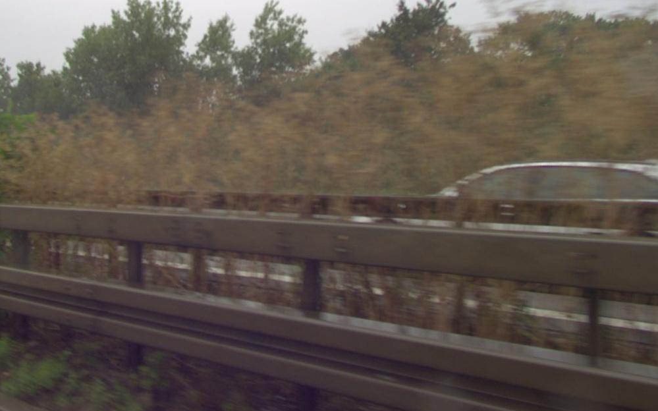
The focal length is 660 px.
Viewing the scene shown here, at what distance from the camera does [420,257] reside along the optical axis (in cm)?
303

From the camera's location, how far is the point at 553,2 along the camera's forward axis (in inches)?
139

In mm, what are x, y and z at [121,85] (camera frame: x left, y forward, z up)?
(13498, 41013, 7592)

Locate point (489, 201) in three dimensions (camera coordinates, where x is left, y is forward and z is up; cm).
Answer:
(-80, 363, 2)

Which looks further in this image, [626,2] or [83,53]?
[83,53]

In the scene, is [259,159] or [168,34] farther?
[168,34]

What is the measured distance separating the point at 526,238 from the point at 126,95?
135 ft

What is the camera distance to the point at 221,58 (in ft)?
126

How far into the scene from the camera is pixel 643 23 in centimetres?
352

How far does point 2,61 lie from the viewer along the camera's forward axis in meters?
51.7

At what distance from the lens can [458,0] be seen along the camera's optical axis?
3489 millimetres

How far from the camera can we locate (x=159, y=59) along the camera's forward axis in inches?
1594

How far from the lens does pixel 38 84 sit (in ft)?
164

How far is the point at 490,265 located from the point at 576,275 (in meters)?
0.32

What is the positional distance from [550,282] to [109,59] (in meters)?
42.1

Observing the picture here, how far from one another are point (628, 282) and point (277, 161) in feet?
11.2

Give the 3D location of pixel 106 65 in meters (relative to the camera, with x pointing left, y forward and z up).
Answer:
(14.89, 41.93, 9.10)

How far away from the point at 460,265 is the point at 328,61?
104 ft

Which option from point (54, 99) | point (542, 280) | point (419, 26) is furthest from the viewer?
point (54, 99)

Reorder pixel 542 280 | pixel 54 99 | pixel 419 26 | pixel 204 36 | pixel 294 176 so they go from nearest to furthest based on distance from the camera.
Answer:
pixel 542 280, pixel 294 176, pixel 419 26, pixel 204 36, pixel 54 99

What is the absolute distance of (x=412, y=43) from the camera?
30.9m

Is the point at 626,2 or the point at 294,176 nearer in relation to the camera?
the point at 626,2

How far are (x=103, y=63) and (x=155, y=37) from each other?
21.6ft
